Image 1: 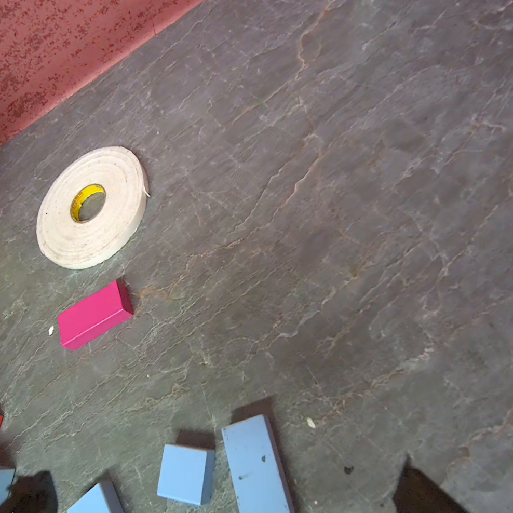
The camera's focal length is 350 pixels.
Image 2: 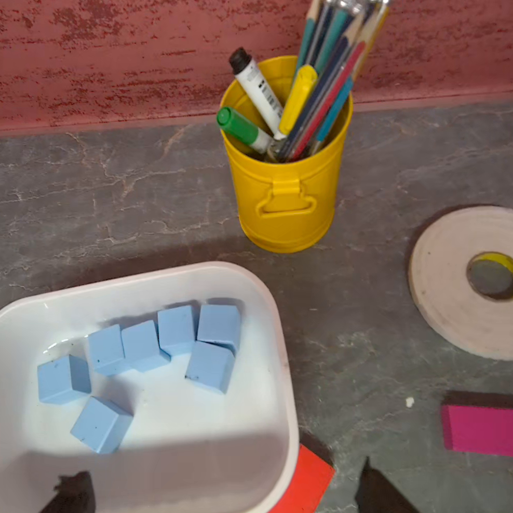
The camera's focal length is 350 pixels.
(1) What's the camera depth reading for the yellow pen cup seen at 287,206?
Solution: About 26.4 centimetres
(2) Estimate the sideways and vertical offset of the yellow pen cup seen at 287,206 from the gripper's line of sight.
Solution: Right: 4.8 centimetres and up: 2.6 centimetres
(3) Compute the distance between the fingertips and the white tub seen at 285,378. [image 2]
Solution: About 13.5 centimetres
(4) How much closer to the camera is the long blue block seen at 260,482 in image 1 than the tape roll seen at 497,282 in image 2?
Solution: 8.6 centimetres
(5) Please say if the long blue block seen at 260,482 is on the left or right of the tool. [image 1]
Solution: Right
